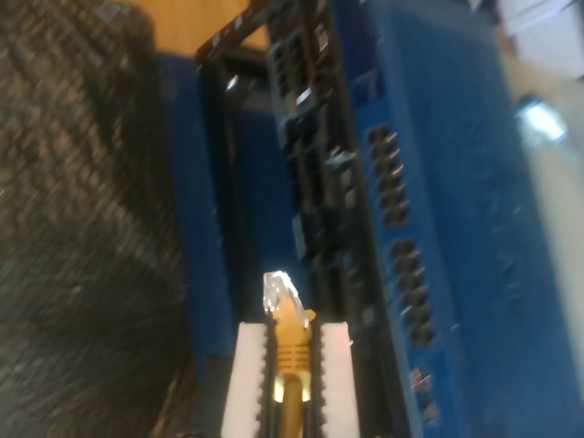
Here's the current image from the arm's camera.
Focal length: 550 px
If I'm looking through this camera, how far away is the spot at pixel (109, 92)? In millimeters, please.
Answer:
Roughly 522 mm
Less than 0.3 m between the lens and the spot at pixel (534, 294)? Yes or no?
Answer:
No
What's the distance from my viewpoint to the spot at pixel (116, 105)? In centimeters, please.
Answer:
Roughly 52.4 cm
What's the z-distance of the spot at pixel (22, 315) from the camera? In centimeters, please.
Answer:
Roughly 44.1 cm
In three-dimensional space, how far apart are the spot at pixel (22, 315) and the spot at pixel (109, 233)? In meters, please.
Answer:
Roughly 0.099 m
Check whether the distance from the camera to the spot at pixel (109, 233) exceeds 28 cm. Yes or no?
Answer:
Yes
